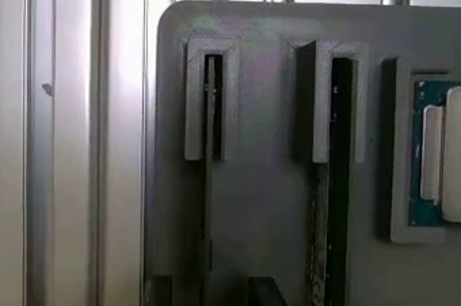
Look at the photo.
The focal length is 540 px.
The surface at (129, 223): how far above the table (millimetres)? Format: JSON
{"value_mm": 0}

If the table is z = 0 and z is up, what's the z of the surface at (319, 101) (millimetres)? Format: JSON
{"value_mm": 31}

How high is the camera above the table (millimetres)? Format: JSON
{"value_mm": 182}

